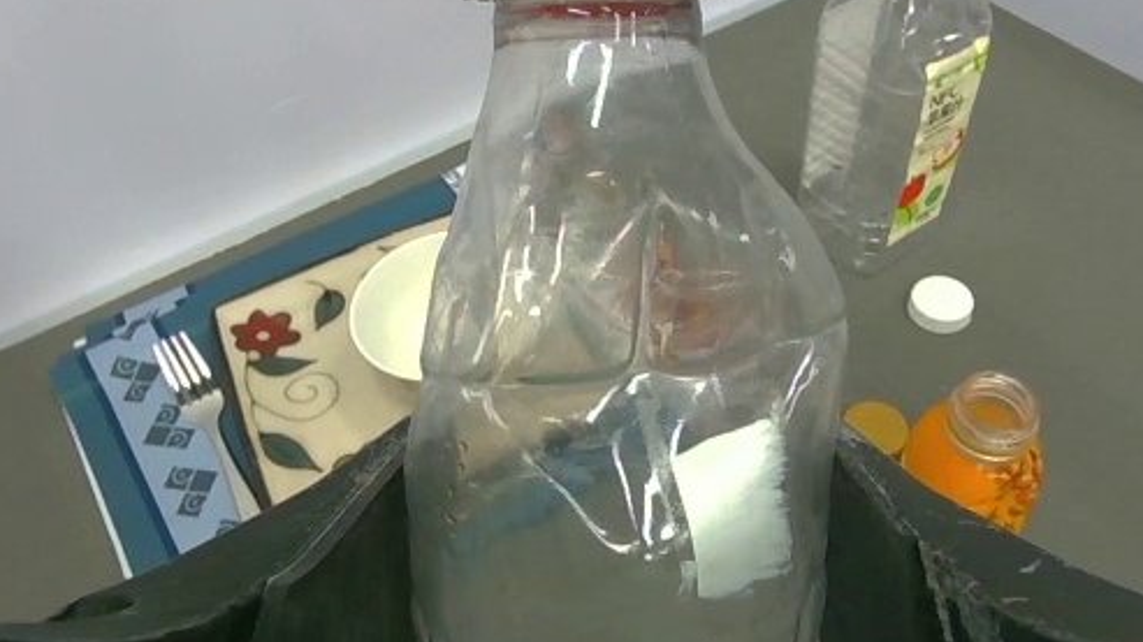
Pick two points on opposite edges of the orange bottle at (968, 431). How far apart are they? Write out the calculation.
True size ≈ 5.7 cm
Endpoints: (928, 410), (1041, 470)
Size in pixels = √((1041 - 928)² + (470 - 410)²) = 128 px
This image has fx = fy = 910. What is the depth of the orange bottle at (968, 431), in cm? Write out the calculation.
Depth = focal length · true size / size in pixels = 910 · 5.7 / 128 = 40.5 cm
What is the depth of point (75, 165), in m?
0.616
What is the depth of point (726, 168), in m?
0.109
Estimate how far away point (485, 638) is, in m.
0.106
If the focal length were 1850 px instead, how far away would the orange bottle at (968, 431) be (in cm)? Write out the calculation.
Depth = focal length · true size / size in pixels = 1850 · 5.7 / 128 = 82.4 cm
